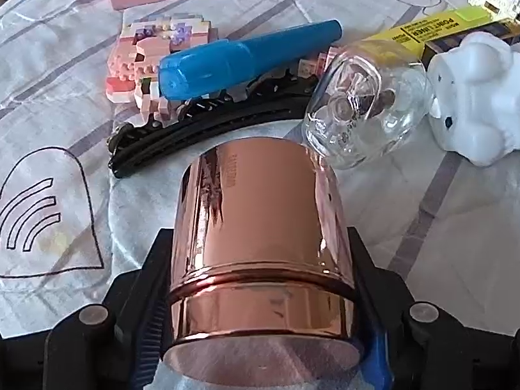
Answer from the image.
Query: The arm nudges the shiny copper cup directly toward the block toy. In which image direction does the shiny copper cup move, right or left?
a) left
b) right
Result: a
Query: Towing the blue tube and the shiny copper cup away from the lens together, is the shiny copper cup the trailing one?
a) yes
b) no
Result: a
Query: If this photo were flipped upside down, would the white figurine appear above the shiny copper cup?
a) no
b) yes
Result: a
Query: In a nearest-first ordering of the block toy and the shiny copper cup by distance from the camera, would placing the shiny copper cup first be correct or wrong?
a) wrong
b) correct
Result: b
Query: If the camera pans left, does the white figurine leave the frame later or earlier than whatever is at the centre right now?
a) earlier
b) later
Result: a
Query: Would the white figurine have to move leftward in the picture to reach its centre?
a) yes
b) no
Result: a
